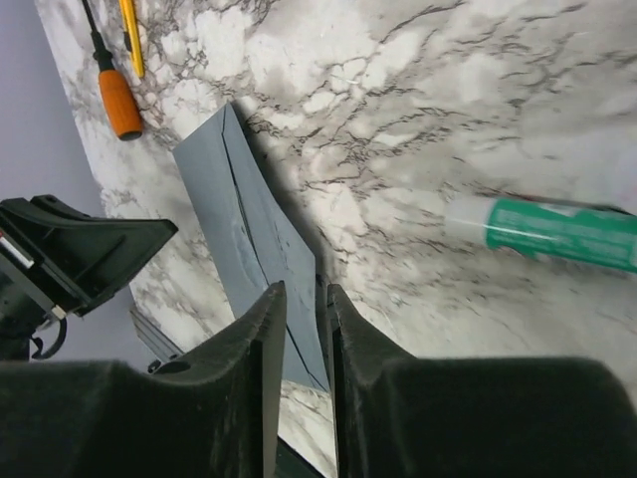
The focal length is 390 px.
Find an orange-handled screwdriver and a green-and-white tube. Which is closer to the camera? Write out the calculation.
Orange-handled screwdriver: pixel (117, 100), depth ≈ 36.7 cm
Green-and-white tube: pixel (552, 234), depth ≈ 12.1 cm
Comparison: 12.1 < 36.7
Closer to the camera: green-and-white tube
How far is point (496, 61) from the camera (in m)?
0.134
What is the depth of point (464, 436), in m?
0.030
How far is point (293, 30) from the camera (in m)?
0.197
